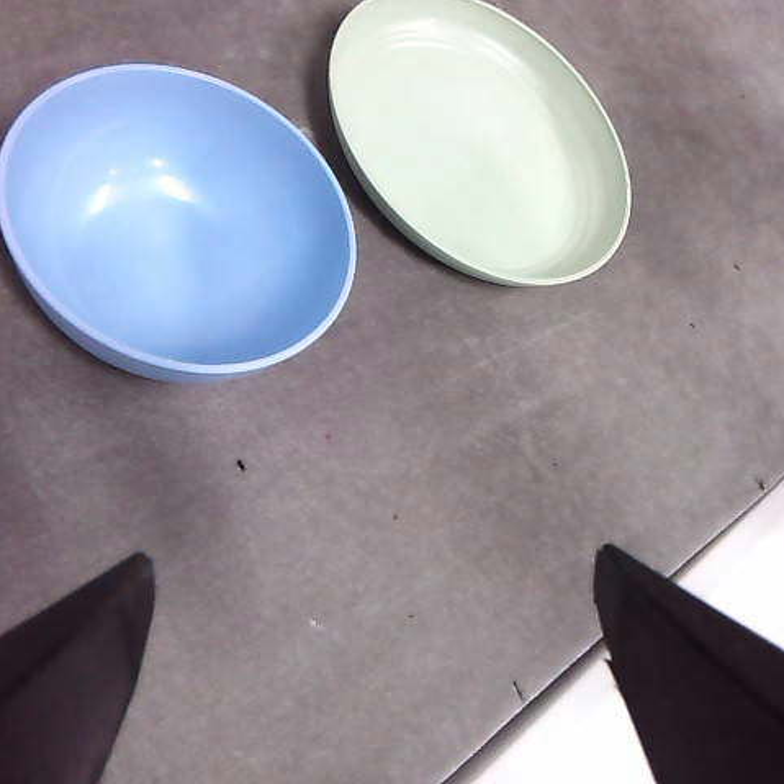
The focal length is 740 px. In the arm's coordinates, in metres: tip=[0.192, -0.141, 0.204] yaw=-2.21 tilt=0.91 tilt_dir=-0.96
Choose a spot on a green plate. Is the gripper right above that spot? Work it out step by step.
Green plate: pixel (480, 141)
Spot straight below the gripper: (190, 692)
Error right in the picture ~ 0.134 m
Error up in the picture ~ 0.315 m
Picture right, in the arm's axes = (cos(yaw), sin(yaw)) = (cos(-2.21), sin(-2.21)) = (-0.597, -0.803)
Picture up, in the arm's axes = (-sin(yaw), cos(yaw)) = (0.803, -0.597)
Move = error right * picture right + error up * picture up = 0.134 * (-0.597, -0.803) + 0.315 * (0.803, -0.597) = (0.173, -0.296) m
Target = tip + move = (0.192, -0.141) + (0.173, -0.296) = (0.365, -0.437) m
Length of the move = sqrt(0.173**2 + (-0.296)**2) = 0.343 m
Lined up (within 0.02 m)? 0.343 >= 0.02, so no
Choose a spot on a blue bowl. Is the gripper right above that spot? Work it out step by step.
Blue bowl: pixel (177, 228)
Spot straight below the gripper: (190, 692)
Error right in the picture ~ -0.032 m
Error up in the picture ~ 0.191 m
Picture right, in the arm's axes = (cos(yaw), sin(yaw)) = (cos(-2.21), sin(-2.21)) = (-0.597, -0.803)
Picture up, in the arm's axes = (-sin(yaw), cos(yaw)) = (0.803, -0.597)
Move = error right * picture right + error up * picture up = -0.032 * (-0.597, -0.803) + 0.191 * (0.803, -0.597) = (0.172, -0.088) m
Target = tip + move = (0.192, -0.141) + (0.172, -0.088) = (0.364, -0.229) m
Length of the move = sqrt(0.172**2 + (-0.088)**2) = 0.193 m
Lined up (within 0.02 m)? 0.193 >= 0.02, so no
